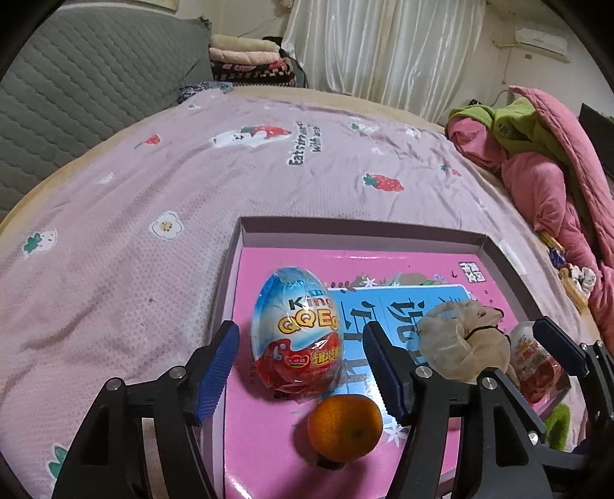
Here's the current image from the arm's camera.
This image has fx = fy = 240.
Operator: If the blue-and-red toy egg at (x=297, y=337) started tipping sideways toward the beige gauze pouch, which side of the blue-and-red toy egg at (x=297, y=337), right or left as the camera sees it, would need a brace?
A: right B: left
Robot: A: right
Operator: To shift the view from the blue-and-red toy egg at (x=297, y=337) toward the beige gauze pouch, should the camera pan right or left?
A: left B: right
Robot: B: right
